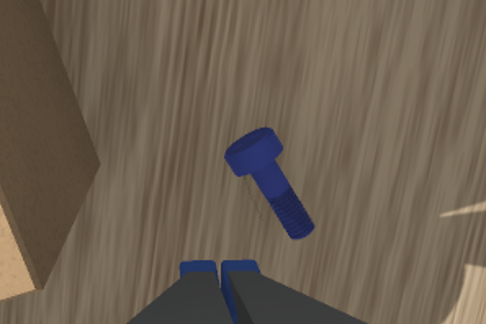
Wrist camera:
Is the bolt at (270, 179) at a distance of less than 68mm from the tips of the gripper fingers?
(A) Yes
(B) No
(A) Yes

Is the spot at (226, 102) less than 80mm away from the gripper tips or not?
(A) Yes
(B) No
(A) Yes

